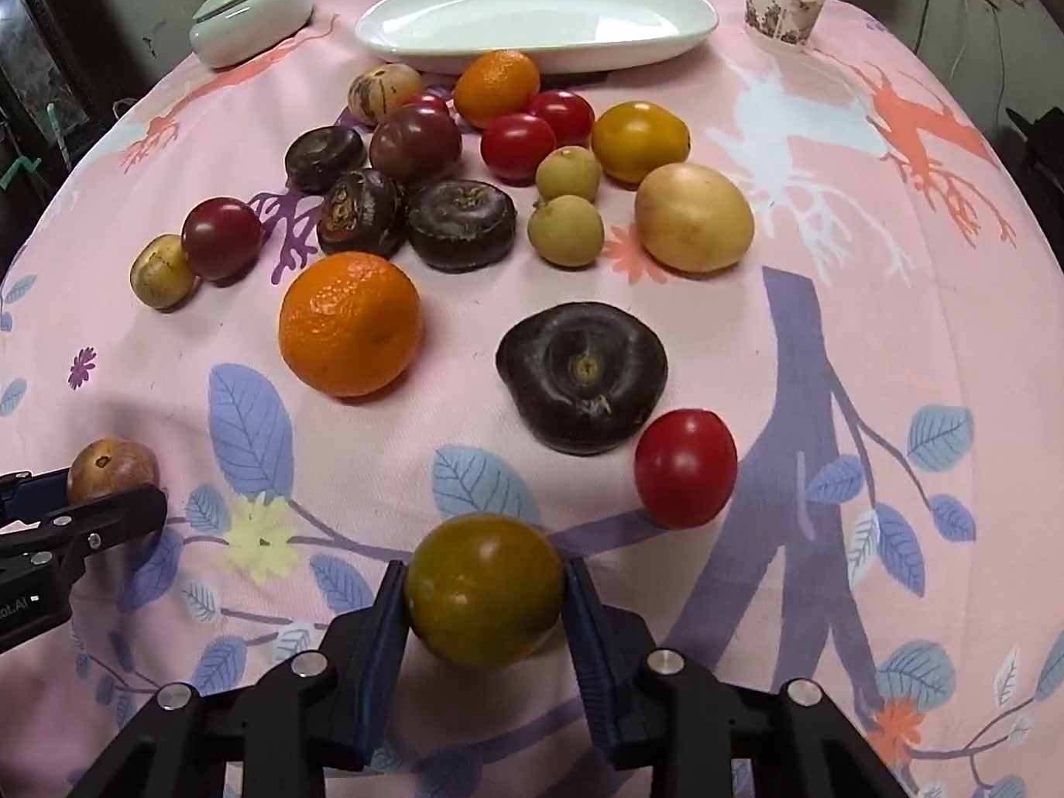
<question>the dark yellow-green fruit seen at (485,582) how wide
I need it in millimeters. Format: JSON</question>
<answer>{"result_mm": 36}</answer>
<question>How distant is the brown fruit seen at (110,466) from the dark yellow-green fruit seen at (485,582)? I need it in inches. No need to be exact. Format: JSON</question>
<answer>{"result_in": 6}</answer>
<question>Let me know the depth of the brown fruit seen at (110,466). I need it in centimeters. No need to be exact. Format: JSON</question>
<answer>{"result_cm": 14}</answer>
